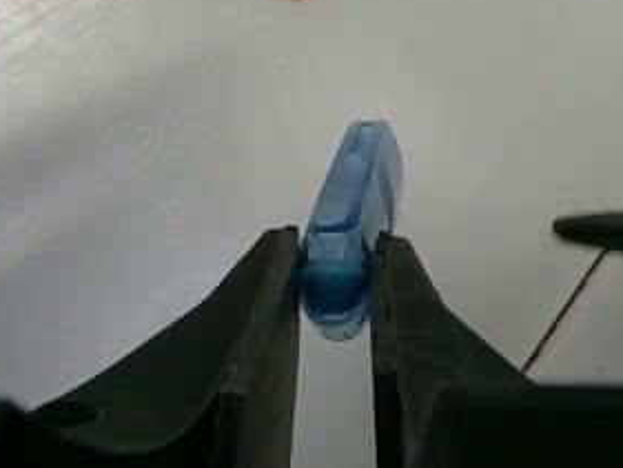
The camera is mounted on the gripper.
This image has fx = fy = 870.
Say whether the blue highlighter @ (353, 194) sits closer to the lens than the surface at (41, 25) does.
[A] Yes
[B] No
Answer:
A
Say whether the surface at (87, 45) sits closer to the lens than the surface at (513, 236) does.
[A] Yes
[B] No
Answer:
A
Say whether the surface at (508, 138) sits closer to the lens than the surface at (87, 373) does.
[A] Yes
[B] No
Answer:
B
